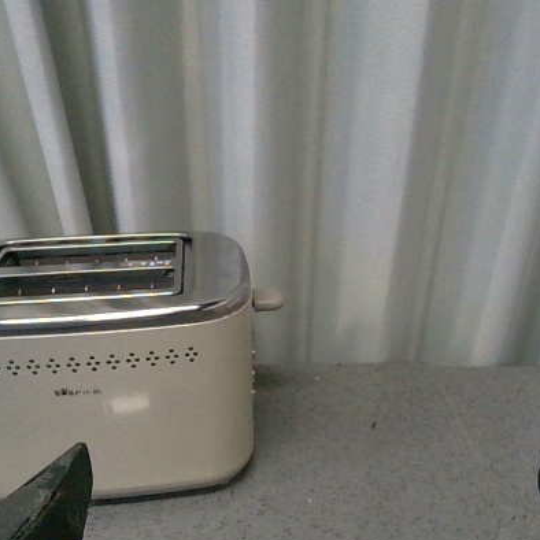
**Question:** How far forward of the tool tip is the toaster, along the tool axis? [inches] Number only.
**Answer:** 9.2

**Question:** To get my fingers lined up with the toaster, which way and how far do I move sideways? [inches]
**Answer:** left 4.5

